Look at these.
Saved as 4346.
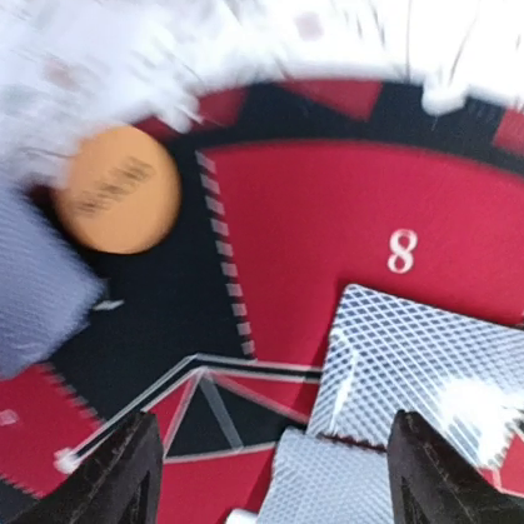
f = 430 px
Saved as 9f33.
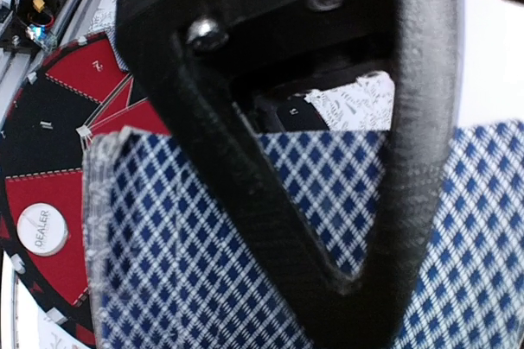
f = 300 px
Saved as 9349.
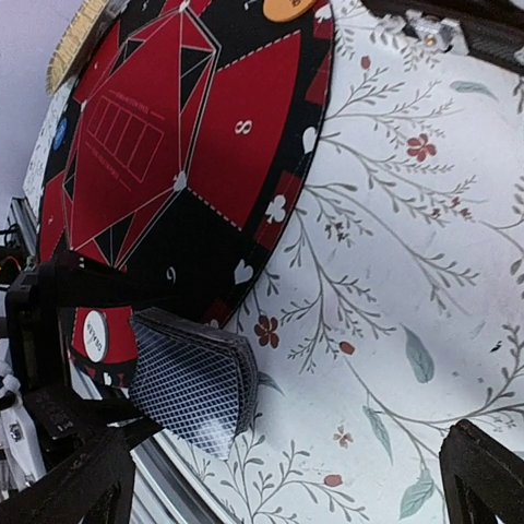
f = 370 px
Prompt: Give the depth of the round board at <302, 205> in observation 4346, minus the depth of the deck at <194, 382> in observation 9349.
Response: -4.4 cm.

